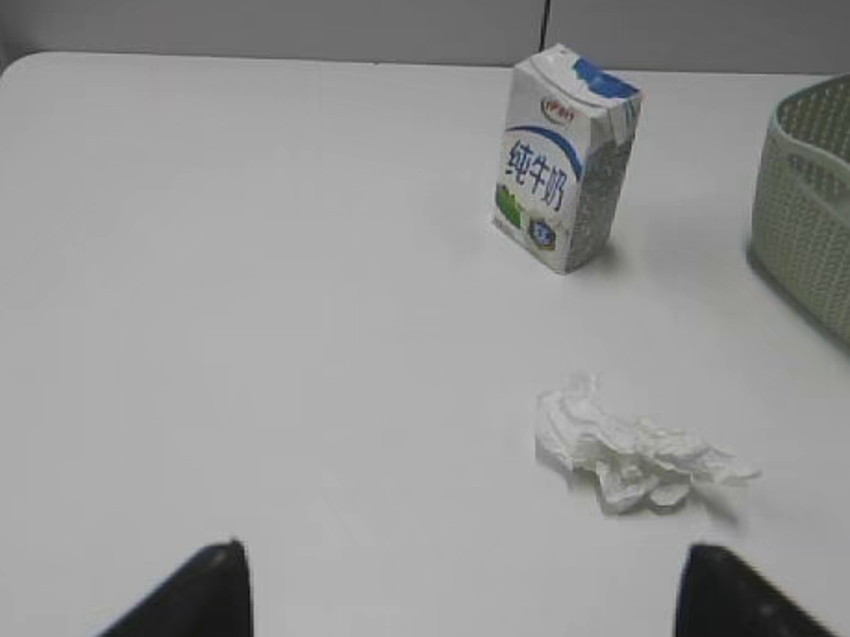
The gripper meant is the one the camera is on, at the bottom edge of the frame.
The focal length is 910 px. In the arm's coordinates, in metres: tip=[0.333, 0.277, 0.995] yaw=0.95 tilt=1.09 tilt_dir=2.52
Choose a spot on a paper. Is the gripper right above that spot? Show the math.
Paper: pixel (649, 463)
Where the gripper would land: below the image
Gap right in the image ≈ 0.086 m
Gap up in the image ≈ 0.172 m
Image right, in the arm's axes = (cos(yaw), sin(yaw)) = (cos(0.95), sin(0.95)) = (0.582, 0.813)
Image up, in the arm's axes = (-sin(yaw), cos(yaw)) = (-0.813, 0.582)
Move = gap right × image right + gap up × image up = 0.086 × (0.582, 0.813) + 0.172 × (-0.813, 0.582) = (-0.090, 0.170) m
Goal = tip + move = (0.333, 0.277) + (-0.090, 0.170) = (0.243, 0.447) m
Distance to move = √((-0.090)² + 0.170²) = 0.192 m
Lined up (within 0.02 m)? 0.192 ≥ 0.02, so no
